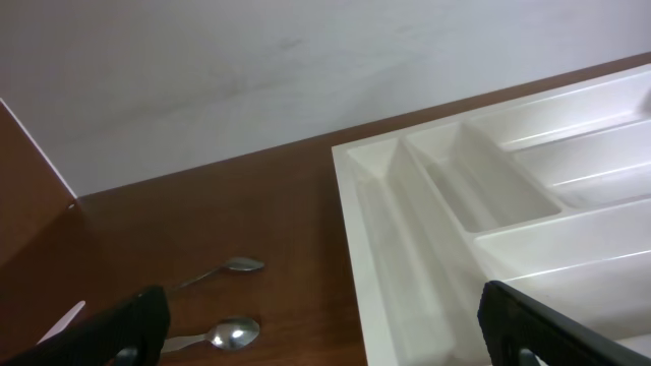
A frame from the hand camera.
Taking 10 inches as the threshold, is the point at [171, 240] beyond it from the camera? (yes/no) yes
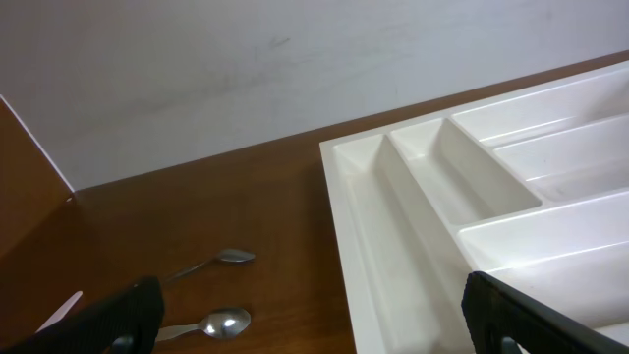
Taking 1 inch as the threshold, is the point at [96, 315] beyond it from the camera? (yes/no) yes
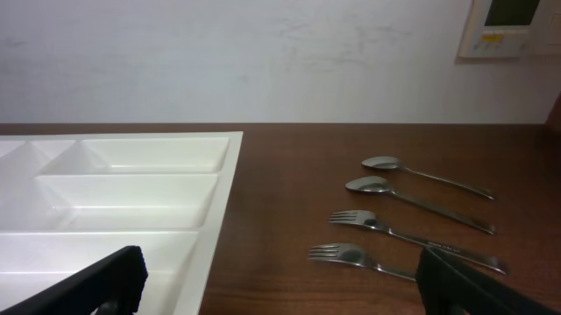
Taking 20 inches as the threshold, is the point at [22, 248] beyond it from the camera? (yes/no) no
